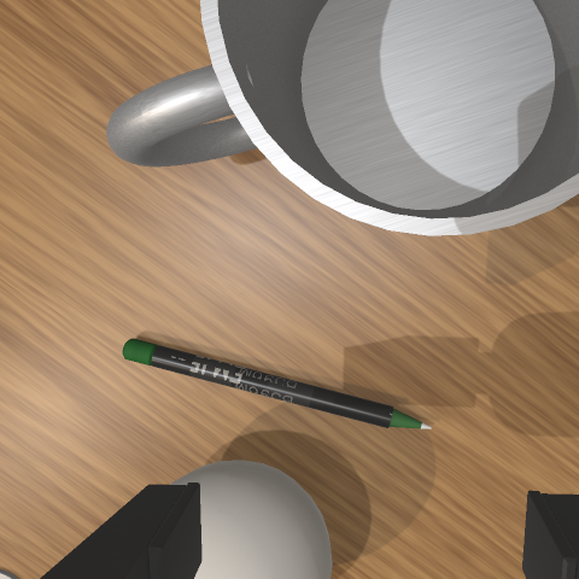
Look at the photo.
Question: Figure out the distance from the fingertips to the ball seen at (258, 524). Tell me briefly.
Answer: Around 5.8 cm to the ball seen at (258, 524).

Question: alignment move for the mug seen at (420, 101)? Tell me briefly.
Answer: Approximately 1.7 cm to the right and 8.9 cm up.

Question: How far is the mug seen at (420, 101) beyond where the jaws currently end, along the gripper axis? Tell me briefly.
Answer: Estimated 8.3 cm.

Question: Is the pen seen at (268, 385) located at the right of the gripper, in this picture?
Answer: No.

